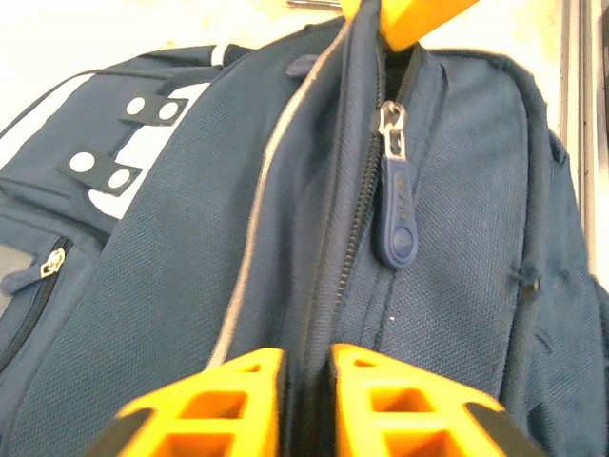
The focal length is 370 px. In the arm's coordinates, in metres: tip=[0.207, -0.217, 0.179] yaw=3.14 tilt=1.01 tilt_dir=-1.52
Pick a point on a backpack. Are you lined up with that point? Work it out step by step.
Backpack: at (202, 218)
Where the gripper would land if it went straight down: (308, 367)
Offset right in the image ≈ -0.047 m
Offset up in the image ≈ 0.066 m
Image right, in the arm's axes = (cos(yaw), sin(yaw)) = (cos(3.14), sin(3.14)) = (-1.000, 0.002)
Image up, in the arm's axes = (-sin(yaw), cos(yaw)) = (-0.002, -1.000)
Move = offset right * image right + offset up * image up = -0.047 * (-1.000, 0.002) + 0.066 * (-0.002, -1.000) = (0.047, -0.066) m
New position = tip + move = (0.207, -0.217) + (0.047, -0.066) = (0.254, -0.283) m
Length of the move = sqrt(0.047^2 + (-0.066)^2) = 0.081 m
Lined up (within 0.02 m)? 0.081 >= 0.02, so no
